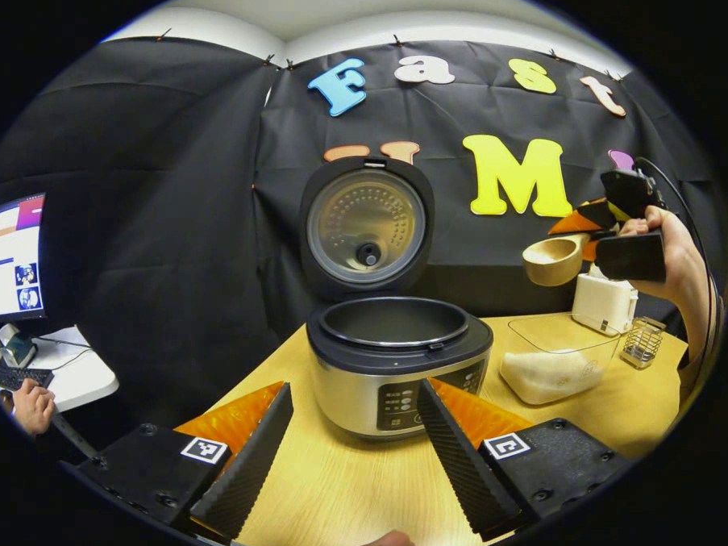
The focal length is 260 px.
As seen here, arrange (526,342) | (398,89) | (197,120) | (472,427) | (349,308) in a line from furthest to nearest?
(398,89) → (197,120) → (526,342) → (349,308) → (472,427)

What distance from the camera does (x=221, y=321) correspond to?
0.703 meters

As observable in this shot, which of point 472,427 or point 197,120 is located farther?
point 197,120

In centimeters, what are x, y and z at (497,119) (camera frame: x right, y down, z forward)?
(41.3, -53.9, 57.2)

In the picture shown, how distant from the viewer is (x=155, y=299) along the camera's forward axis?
53.7 cm

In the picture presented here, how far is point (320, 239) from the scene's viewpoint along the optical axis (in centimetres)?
36.2

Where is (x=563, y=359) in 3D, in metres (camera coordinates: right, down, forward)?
(0.281, 0.134, 0.257)

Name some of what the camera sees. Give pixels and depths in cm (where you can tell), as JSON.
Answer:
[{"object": "counter", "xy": [343, 485]}, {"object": "rice cooker", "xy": [399, 360], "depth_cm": 20.4}]

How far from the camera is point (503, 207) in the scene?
622 millimetres

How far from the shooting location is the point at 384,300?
15.20 inches

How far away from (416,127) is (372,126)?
14.8 cm

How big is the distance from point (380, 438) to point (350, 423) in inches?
1.55

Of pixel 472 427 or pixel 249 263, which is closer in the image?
pixel 472 427

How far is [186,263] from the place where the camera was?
0.618m

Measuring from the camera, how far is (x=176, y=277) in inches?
23.39

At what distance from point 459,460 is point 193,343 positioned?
0.806 m

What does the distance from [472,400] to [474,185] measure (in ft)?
2.277

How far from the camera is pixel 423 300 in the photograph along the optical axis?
37.7 centimetres
